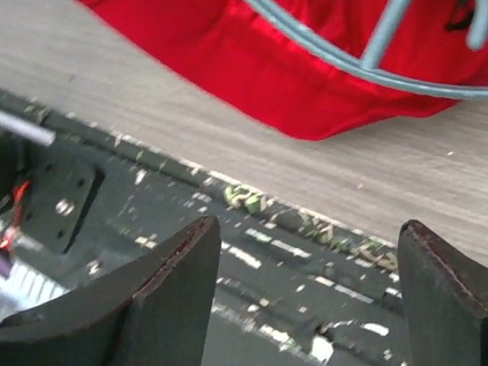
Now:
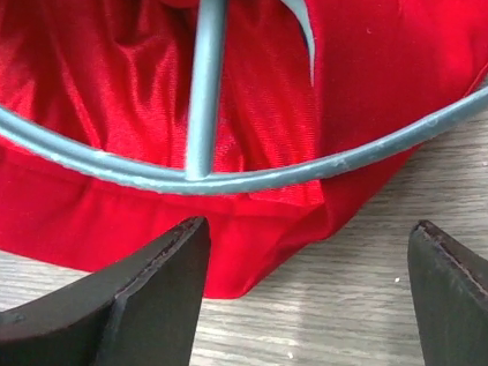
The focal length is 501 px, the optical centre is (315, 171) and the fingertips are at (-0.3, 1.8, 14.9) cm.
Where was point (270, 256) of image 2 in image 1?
[355, 119]
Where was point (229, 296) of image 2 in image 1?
[312, 138]
